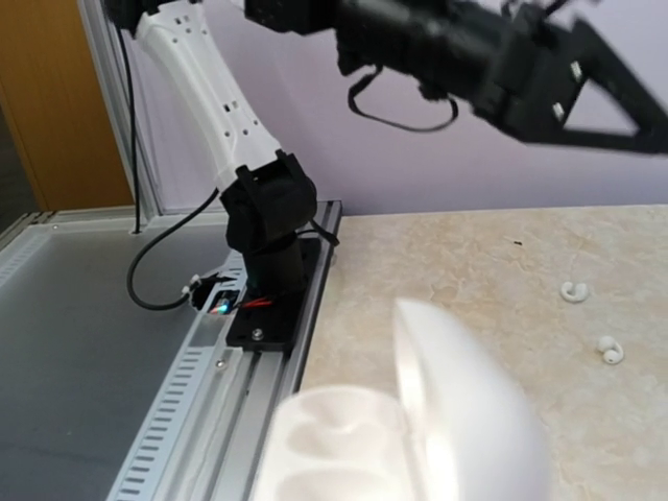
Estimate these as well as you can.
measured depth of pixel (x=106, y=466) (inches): 16.1
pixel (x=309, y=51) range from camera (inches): 26.1
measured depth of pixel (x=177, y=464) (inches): 15.9
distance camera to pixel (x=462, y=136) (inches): 27.4
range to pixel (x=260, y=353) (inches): 20.2
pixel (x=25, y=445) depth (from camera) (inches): 17.1
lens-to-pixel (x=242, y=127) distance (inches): 19.1
